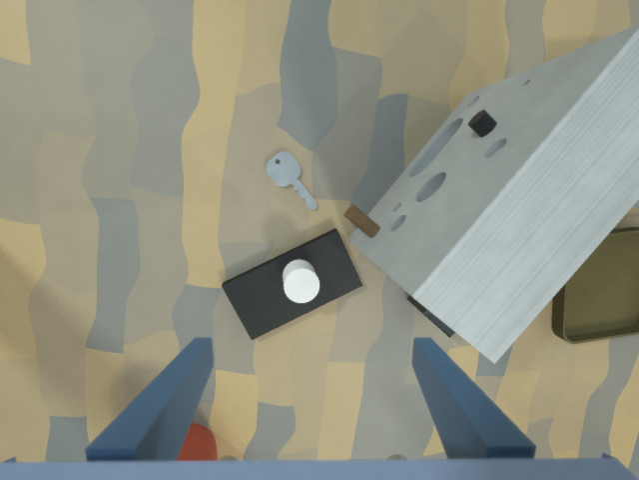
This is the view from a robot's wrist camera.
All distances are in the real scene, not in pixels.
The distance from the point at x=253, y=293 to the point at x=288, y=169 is 106 mm.
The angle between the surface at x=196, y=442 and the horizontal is 83 degrees.
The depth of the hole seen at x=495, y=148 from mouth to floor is 5 mm.
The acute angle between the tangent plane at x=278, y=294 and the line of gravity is 90 degrees.
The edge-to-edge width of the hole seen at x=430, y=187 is 25 mm.
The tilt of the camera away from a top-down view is 13 degrees.
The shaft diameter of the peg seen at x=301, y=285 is 27 mm.
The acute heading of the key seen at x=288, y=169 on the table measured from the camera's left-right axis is 52 degrees.
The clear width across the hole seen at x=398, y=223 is 14 mm.
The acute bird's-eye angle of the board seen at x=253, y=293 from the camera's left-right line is 25 degrees.
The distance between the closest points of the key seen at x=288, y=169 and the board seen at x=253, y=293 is 23 mm.
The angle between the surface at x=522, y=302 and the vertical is 90 degrees.
